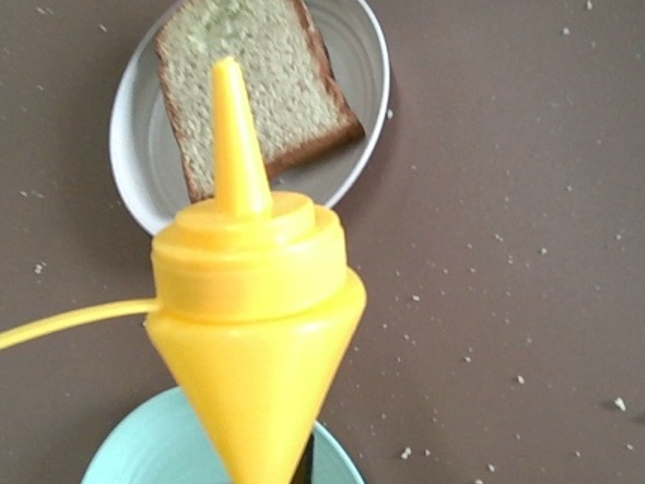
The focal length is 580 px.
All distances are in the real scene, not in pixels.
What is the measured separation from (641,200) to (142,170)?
304 millimetres

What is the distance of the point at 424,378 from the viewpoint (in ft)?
1.02

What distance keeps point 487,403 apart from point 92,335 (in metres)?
0.27

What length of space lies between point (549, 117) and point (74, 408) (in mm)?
353

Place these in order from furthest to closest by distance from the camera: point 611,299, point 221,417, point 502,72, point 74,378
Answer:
point 74,378 → point 502,72 → point 611,299 → point 221,417

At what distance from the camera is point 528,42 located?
1.097 ft

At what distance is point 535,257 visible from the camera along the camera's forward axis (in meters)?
0.30

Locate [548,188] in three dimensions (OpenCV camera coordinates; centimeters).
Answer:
(12.1, -2.8, 31.1)

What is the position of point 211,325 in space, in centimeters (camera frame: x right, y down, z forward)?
(-2.1, 1.6, 10.8)

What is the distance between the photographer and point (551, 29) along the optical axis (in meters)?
0.33

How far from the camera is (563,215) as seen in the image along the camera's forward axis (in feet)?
1.00

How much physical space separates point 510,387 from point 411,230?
10.0 centimetres

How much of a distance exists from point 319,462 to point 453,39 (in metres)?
0.26

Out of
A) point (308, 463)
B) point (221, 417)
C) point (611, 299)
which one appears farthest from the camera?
point (611, 299)

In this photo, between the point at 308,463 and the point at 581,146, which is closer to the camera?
the point at 308,463

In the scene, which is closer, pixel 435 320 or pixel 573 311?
pixel 573 311

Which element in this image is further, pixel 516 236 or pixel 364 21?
pixel 364 21

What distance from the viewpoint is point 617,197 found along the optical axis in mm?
297

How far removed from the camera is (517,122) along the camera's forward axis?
1.068 feet

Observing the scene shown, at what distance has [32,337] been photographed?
421 millimetres

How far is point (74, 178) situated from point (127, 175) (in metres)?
0.08

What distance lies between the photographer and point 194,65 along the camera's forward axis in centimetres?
38.2

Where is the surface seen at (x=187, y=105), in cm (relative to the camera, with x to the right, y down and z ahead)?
(-8.8, -8.8, 37.8)
